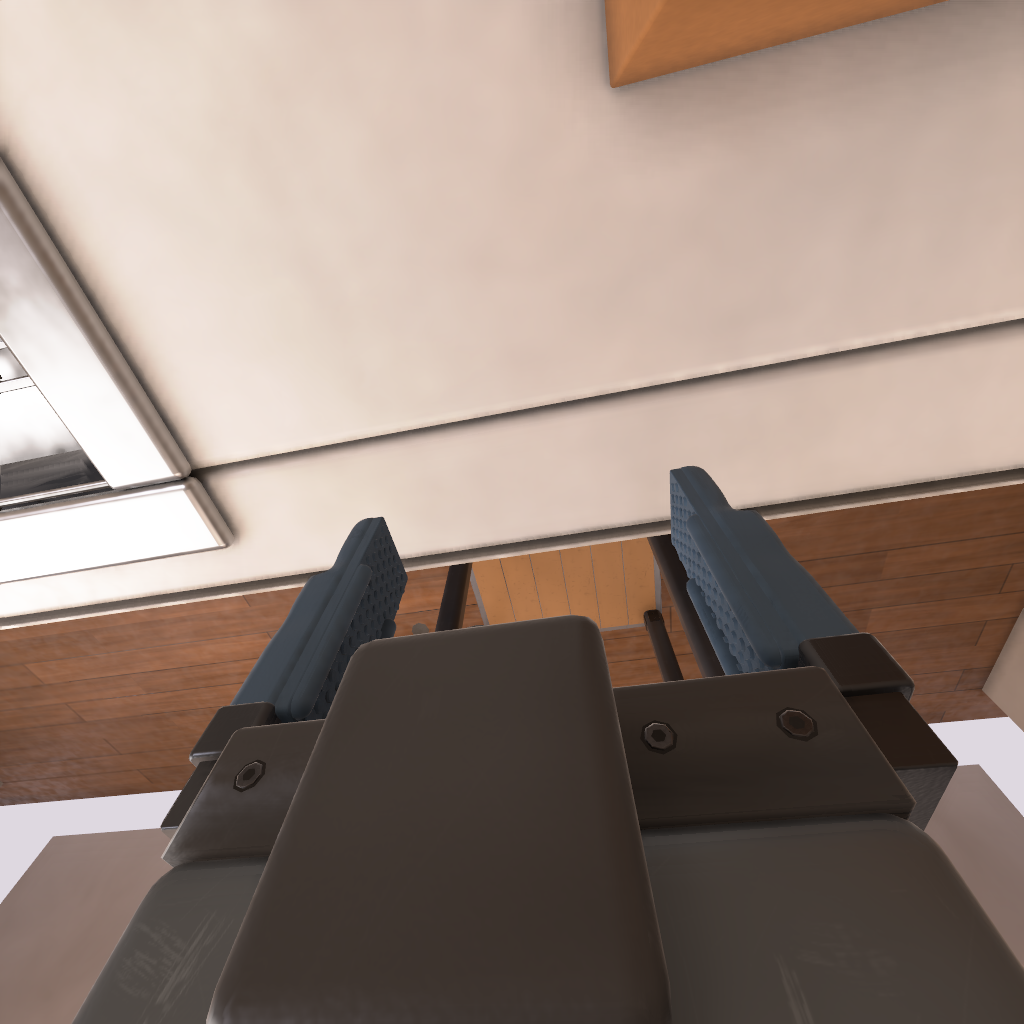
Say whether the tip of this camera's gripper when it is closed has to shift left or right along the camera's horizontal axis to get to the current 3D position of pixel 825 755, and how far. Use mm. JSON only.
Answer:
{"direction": "right", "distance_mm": 33}

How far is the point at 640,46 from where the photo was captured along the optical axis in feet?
0.628

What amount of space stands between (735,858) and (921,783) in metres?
0.037

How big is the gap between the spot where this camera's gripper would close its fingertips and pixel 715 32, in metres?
0.228

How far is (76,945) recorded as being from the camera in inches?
85.80

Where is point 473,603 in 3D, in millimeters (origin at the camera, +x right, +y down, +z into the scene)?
(-139, 330, 1655)

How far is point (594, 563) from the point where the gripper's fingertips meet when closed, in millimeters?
1246

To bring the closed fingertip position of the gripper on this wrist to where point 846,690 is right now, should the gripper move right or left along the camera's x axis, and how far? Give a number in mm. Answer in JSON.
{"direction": "right", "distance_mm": 47}

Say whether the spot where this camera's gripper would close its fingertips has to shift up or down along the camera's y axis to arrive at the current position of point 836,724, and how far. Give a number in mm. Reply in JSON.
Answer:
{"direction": "down", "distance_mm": 22}

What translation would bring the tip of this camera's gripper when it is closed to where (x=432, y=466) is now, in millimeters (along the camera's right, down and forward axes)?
(-70, -42, 211)

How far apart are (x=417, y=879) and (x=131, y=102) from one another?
0.396 m

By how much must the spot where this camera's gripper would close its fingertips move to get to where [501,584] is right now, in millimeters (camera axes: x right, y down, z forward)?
(-38, 219, 1265)

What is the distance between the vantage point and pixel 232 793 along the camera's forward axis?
0.223 ft

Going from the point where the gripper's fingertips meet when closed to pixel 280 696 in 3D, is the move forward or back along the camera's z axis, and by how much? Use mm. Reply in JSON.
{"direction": "back", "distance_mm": 62}

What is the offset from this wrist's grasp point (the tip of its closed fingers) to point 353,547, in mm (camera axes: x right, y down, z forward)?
(-54, 5, -17)

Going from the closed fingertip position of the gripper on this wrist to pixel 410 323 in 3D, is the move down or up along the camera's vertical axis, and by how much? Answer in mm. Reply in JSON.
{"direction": "up", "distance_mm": 134}

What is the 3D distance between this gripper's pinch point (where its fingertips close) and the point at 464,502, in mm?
232

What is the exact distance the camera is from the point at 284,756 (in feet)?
0.234

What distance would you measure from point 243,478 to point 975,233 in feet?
1.743

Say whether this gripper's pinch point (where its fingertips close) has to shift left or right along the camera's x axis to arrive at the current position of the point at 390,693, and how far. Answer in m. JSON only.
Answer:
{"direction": "left", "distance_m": 0.019}
